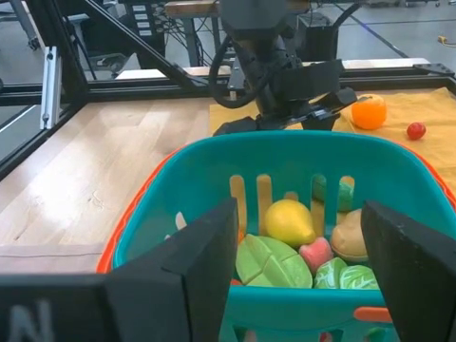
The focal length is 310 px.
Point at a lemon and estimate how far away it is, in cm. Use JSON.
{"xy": [288, 219], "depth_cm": 27.6}
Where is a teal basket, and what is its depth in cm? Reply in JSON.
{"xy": [282, 313], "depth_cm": 15.6}
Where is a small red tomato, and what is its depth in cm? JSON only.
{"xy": [417, 129], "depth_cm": 44.0}
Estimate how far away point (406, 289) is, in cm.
7.9
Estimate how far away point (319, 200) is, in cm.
30.9
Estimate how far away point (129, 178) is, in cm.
39.7
